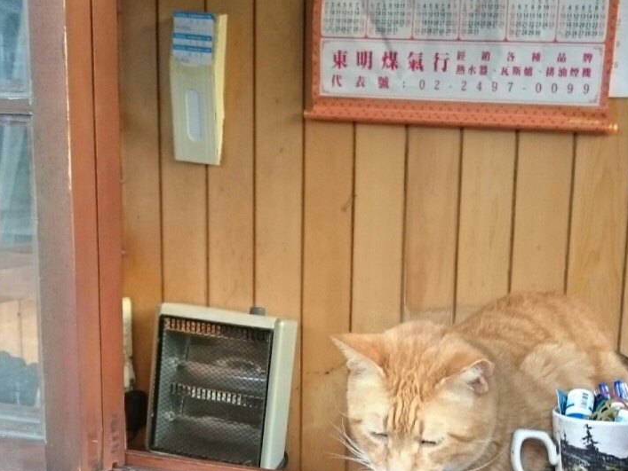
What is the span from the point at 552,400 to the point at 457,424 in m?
0.20

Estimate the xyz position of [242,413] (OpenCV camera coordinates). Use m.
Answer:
(-0.17, 0.44, 2.09)

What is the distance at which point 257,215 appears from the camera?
2169 millimetres

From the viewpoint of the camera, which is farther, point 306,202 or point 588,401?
point 306,202

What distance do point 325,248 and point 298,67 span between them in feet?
1.44

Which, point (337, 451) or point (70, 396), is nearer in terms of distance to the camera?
point (70, 396)

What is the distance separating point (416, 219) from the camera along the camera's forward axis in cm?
201

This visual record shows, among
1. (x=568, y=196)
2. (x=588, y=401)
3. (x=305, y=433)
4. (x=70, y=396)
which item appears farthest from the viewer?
(x=305, y=433)

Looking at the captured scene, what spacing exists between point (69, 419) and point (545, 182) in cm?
123

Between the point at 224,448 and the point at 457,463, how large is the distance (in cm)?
92

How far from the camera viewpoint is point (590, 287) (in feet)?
6.19

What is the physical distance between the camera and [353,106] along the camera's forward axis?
1.97m

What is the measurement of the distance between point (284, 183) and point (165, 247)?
393mm

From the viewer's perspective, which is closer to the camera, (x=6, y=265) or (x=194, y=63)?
(x=6, y=265)

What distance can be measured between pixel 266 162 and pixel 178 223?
31 centimetres

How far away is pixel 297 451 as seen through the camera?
7.31 ft

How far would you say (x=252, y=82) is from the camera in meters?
2.10

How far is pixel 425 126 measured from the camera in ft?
6.37

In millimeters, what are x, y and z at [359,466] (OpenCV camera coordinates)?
(108, 552, 2036)

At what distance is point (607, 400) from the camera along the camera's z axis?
1.18m

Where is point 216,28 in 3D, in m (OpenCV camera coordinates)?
(-0.23, -0.49, 2.06)

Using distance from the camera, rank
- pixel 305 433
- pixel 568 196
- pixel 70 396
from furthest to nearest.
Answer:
pixel 305 433 > pixel 568 196 > pixel 70 396

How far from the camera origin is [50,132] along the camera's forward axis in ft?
3.10
